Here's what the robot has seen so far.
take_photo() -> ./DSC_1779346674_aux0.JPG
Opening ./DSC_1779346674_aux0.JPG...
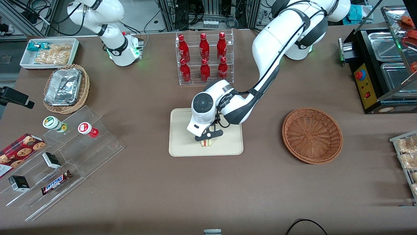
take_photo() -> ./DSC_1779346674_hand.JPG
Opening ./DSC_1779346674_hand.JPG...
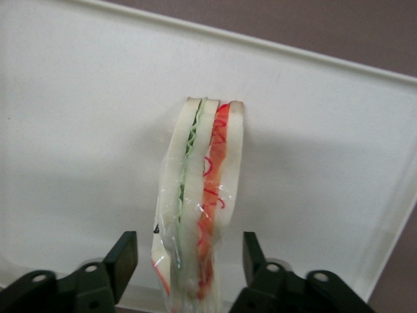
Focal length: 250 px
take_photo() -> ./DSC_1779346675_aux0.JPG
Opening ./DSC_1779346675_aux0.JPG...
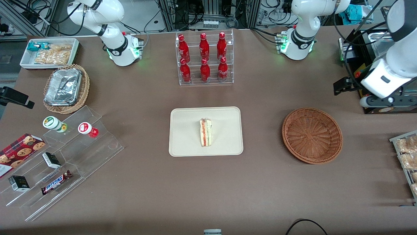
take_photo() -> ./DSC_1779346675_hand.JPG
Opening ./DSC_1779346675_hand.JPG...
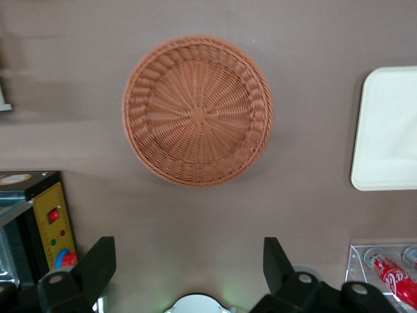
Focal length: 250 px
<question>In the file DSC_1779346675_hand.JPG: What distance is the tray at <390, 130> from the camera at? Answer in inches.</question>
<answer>Around 21.4 inches</answer>
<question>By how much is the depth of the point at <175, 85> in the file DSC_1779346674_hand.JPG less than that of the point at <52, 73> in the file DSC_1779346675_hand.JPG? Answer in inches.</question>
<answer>12.6 inches</answer>
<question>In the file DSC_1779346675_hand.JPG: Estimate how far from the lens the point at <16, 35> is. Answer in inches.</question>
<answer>Around 19.8 inches</answer>
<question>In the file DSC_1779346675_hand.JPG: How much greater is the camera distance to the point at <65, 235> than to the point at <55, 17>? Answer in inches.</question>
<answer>Around 3.7 inches</answer>
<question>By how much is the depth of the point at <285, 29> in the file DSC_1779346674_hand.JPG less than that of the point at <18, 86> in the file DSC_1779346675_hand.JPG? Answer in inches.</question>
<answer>13.4 inches</answer>
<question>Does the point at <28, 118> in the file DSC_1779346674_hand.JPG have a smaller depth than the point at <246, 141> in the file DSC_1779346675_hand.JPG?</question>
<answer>Yep</answer>
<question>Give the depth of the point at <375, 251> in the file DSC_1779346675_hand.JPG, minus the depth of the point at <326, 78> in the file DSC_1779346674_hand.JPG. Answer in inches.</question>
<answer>16.8 inches</answer>
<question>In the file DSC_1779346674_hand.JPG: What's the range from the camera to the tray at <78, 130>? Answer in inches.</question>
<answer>Around 8.3 inches</answer>
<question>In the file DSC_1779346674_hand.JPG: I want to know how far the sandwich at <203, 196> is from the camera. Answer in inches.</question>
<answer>Around 5.5 inches</answer>
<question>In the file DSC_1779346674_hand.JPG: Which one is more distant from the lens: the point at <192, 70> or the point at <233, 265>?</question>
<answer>The point at <233, 265></answer>
